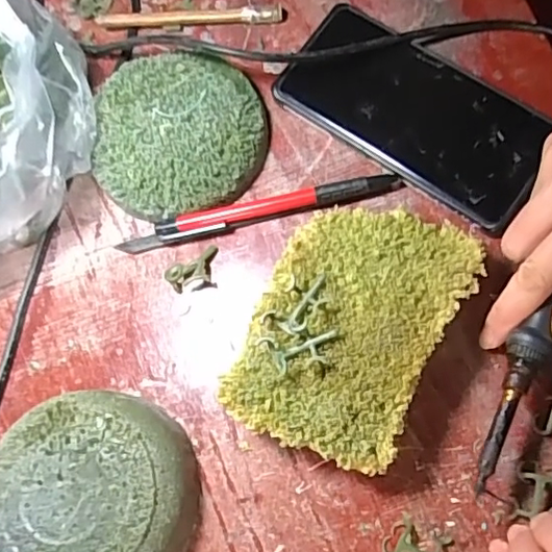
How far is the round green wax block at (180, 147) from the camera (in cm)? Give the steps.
Edges: (95, 137), (269, 137)
Real span ≈ 10.3 cm
Apparent span = 269 - 95 = 174 px
Focal length ≈ 600 px
Depth = focal length · real span / apparent span = 600 · 10.3 / 174 = 35.5 cm
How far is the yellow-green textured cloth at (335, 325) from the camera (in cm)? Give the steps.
Edges: (408, 211), (290, 449)
Real span ≈ 13.9 cm
Apparent span = √((408 - 290)² + (449 - 211)²) = 266 px
Depth = focal length · real span / apparent span = 600 · 13.9 / 266 = 31.4 cm
